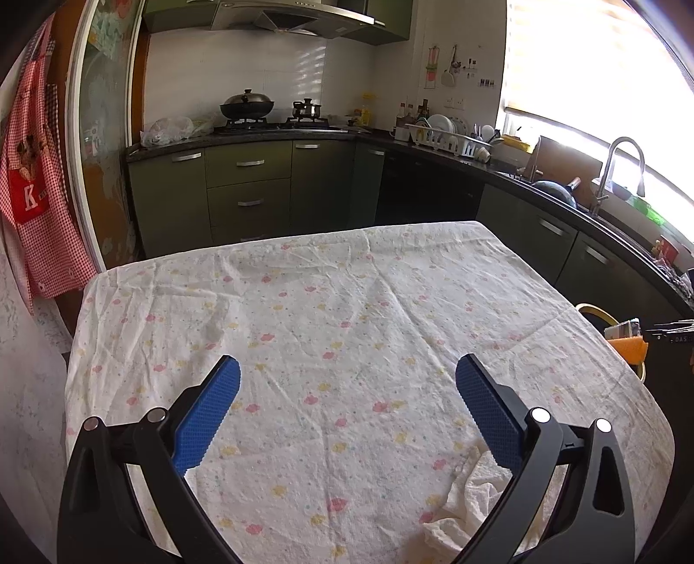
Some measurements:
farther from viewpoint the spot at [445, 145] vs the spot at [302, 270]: spot at [445, 145]
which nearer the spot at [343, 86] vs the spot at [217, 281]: spot at [217, 281]
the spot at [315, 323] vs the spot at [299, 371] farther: spot at [315, 323]
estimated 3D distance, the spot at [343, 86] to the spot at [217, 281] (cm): 209
